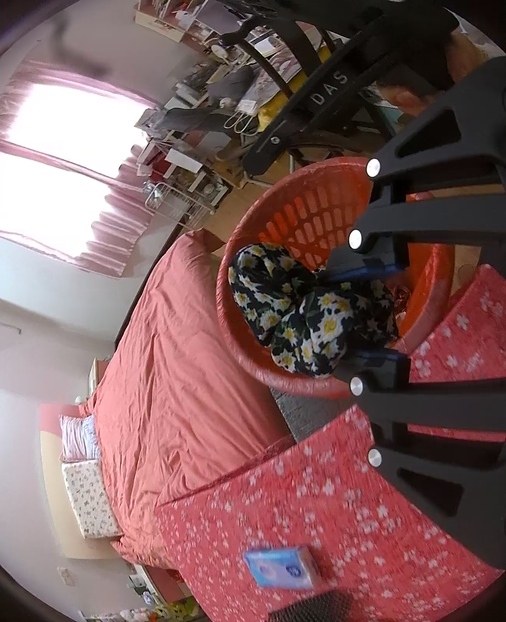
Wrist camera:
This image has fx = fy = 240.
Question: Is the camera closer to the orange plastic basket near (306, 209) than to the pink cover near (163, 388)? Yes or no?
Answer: yes

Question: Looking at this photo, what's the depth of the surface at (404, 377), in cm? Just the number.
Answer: 6.2

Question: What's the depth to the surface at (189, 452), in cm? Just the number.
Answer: 64.5

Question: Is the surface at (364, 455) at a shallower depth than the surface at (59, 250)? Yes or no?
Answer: yes

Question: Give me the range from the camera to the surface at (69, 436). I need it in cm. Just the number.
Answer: 139.5

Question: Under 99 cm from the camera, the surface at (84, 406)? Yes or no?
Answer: no

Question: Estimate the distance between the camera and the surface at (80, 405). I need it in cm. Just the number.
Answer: 171.5

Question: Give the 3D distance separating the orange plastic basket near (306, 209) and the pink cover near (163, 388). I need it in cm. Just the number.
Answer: 81.3

